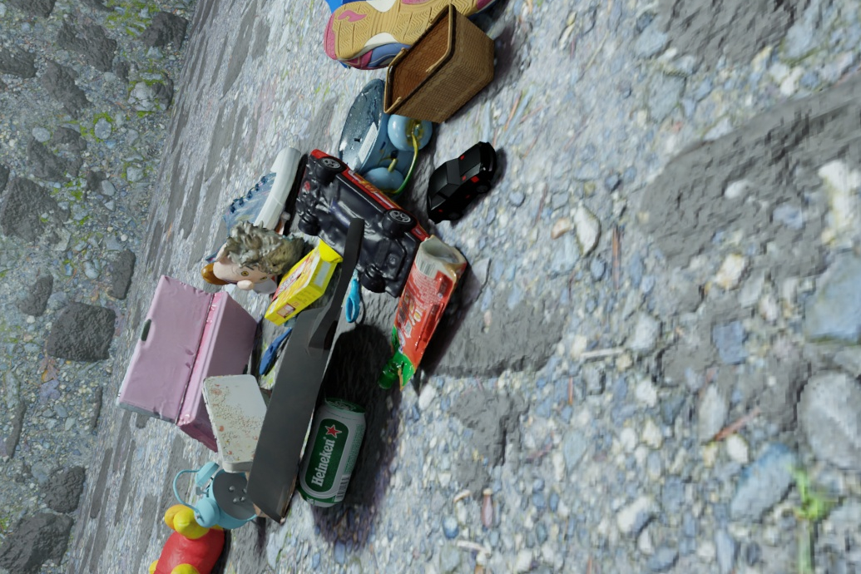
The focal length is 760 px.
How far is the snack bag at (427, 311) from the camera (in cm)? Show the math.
Opposite edges: (449, 245), (380, 386)
Actual span: about 14.4 cm
Span in the image = sqrt((449 - 380)^2 + (386 - 245)^2) = 157 px
Distance from the camera = focal length * actual span / span in the image = 760 * 14.4 / 157 = 69.7 cm
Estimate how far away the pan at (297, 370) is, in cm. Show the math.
Opposite edges: (353, 218), (270, 519)
Actual span: about 30.7 cm
Span in the image = sqrt((353 - 270)^2 + (519 - 218)^2) = 312 px
Distance from the camera = focal length * actual span / span in the image = 760 * 30.7 / 312 = 74.8 cm
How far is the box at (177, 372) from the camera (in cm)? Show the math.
Opposite edges: (226, 292), (178, 426)
Actual span: about 20.5 cm
Span in the image = sqrt((226 - 178)^2 + (426 - 292)^2) = 142 px
Distance from the camera = focal length * actual span / span in the image = 760 * 20.5 / 142 = 109.7 cm
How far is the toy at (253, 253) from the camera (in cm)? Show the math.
Opposite edges: (201, 275), (304, 242)
Actual span: about 15.3 cm
Span in the image = sqrt((304 - 201)^2 + (275 - 242)^2) = 108 px
Distance from the camera = focal length * actual span / span in the image = 760 * 15.3 / 108 = 107.7 cm
